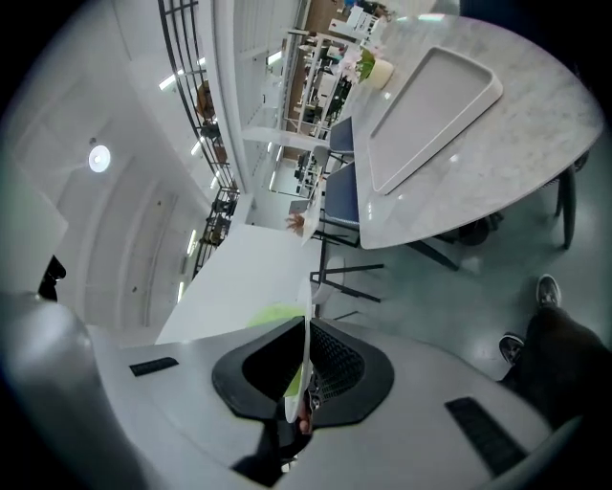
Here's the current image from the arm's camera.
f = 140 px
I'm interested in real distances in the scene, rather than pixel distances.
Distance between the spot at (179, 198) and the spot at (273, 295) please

approximately 6.20 metres

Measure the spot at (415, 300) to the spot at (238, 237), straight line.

approximately 3.17 metres

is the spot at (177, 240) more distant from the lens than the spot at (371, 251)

yes

